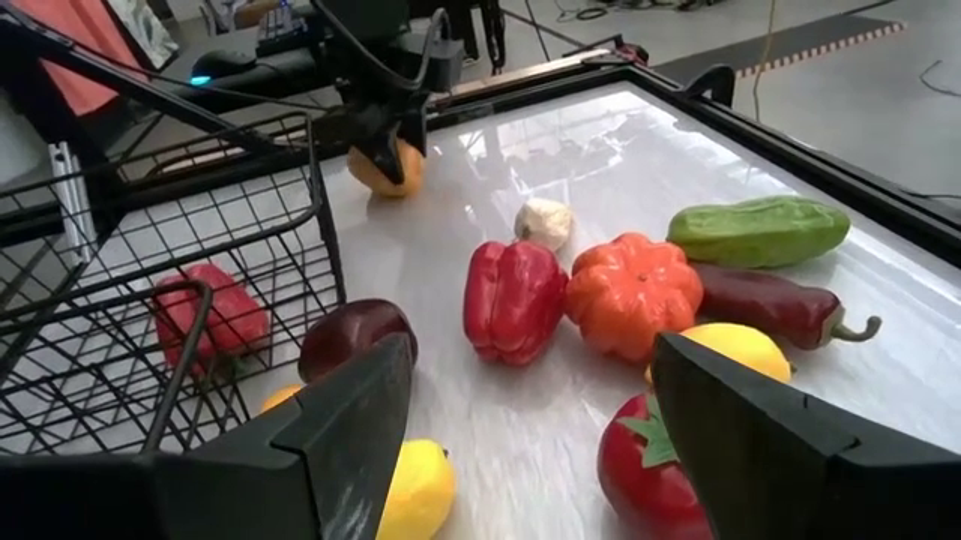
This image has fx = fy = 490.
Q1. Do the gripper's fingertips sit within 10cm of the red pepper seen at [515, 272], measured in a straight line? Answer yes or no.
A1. No

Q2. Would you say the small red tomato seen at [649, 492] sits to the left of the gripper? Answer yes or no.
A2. No

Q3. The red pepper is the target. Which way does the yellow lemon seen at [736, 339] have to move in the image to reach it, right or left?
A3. Left

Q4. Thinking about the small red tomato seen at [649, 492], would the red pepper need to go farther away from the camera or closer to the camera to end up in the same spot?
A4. Closer

